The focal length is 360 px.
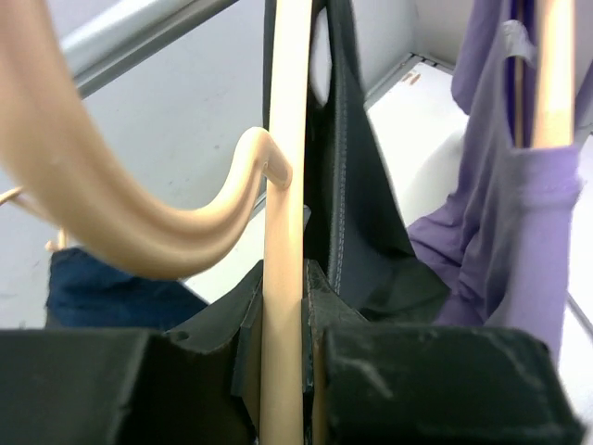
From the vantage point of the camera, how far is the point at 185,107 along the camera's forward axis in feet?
1.807

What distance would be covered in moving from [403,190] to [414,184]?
0.069 ft

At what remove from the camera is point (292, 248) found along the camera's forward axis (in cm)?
10.8

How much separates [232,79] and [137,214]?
576mm

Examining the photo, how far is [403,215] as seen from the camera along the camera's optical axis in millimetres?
612

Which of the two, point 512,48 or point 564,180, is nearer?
point 564,180

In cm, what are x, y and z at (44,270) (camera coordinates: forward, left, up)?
(57.0, 40.5, -6.8)

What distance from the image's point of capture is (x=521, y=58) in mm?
242

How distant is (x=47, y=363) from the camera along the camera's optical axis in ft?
0.107

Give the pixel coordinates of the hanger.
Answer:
(285,111)

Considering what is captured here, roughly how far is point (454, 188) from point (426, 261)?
0.470ft

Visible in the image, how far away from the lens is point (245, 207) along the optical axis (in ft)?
0.259

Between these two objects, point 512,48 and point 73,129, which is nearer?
point 73,129

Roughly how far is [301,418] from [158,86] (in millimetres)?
520

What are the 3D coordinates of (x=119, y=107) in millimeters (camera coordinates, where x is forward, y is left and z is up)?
(491, 246, 165)

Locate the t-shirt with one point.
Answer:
(361,222)

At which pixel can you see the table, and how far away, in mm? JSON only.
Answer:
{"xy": [422, 130], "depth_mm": 671}

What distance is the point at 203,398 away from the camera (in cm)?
5.6

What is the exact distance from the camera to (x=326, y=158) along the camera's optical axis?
0.503 feet

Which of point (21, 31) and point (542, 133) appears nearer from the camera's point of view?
point (21, 31)
